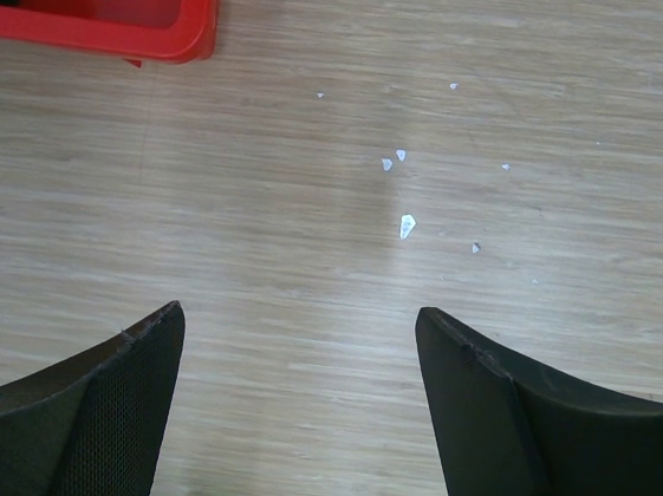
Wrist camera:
farther from viewpoint the spot at pixel [51, 358] vs the spot at pixel [563, 464] = The spot at pixel [51, 358].
line length the spot at pixel [389, 138] to the spot at pixel [563, 464] = 24.6 cm.
depth to the spot at pixel [570, 250] = 30.1 cm.
the spot at pixel [389, 138] distance from lens = 29.3 cm.
sensor-to-spot at pixel [17, 263] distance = 30.9 cm.
